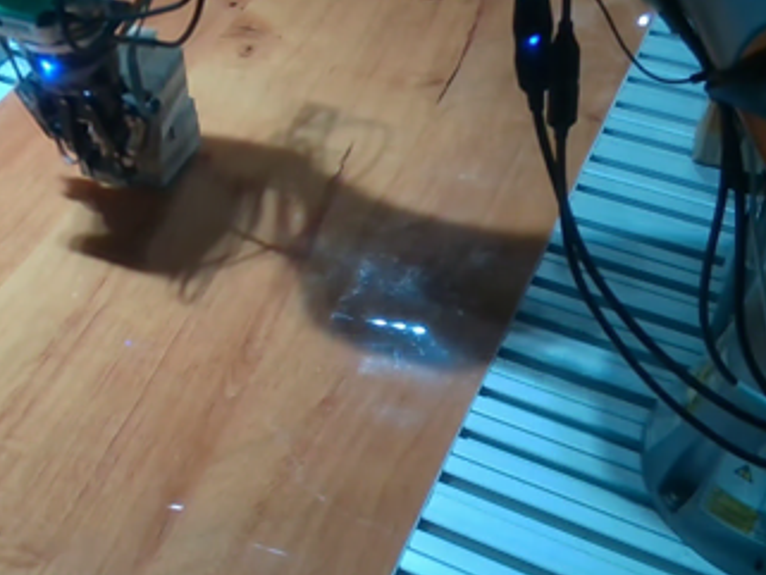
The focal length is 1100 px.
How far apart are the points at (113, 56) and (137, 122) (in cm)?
6.1
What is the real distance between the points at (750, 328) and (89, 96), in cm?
57.9
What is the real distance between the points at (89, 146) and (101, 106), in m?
0.082
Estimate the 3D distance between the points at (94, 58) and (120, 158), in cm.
12.3
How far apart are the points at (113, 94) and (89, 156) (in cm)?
11.0
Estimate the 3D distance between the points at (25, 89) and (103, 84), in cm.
9.8
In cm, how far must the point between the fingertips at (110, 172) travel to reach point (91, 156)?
2.4
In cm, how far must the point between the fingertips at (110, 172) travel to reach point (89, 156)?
2.6
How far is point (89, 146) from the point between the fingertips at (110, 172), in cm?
3.3
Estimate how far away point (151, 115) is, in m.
0.971
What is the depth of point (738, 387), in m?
0.704
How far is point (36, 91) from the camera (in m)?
1.001
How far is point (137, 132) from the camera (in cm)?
97.3
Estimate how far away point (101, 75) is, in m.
0.934
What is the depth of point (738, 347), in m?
0.701
